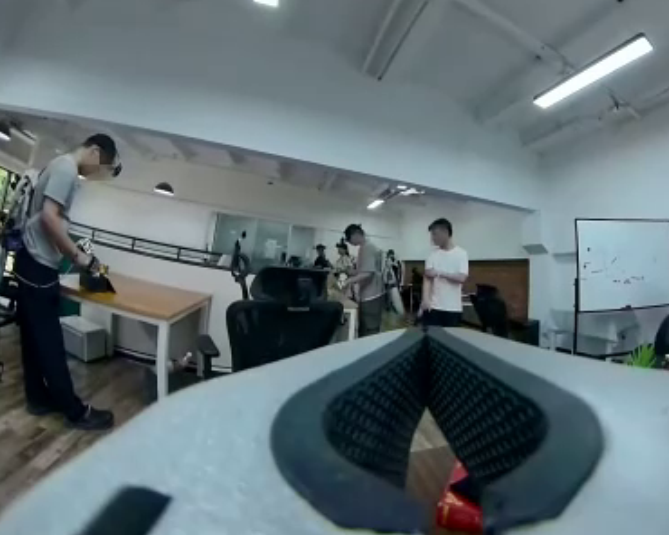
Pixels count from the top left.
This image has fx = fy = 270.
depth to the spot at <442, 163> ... 2.8 m
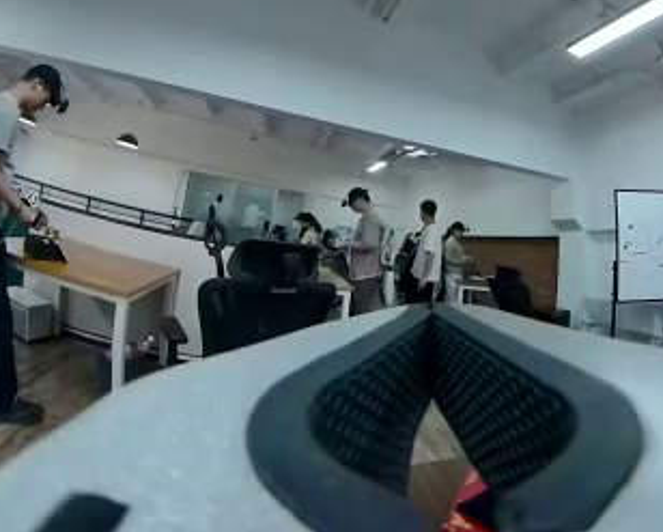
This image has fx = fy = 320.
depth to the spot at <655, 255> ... 1.7 m
